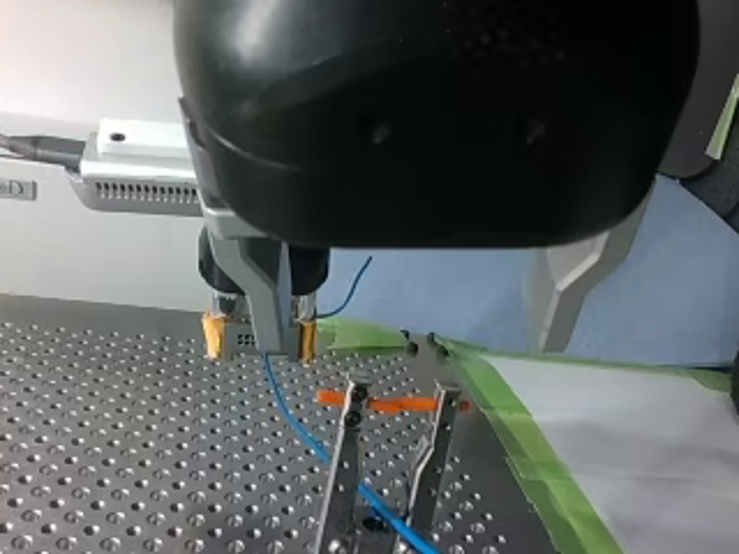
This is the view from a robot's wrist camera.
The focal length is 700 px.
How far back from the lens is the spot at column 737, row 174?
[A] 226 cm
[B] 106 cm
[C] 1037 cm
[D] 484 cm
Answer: B
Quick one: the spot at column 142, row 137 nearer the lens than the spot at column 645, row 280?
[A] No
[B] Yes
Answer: B
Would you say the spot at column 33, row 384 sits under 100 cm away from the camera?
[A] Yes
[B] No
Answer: A
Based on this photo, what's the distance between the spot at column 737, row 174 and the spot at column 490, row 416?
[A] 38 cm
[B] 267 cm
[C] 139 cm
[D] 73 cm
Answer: D
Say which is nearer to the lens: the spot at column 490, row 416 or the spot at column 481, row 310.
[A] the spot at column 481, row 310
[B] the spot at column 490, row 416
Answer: B
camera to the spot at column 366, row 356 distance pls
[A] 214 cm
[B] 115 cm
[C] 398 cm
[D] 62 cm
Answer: D
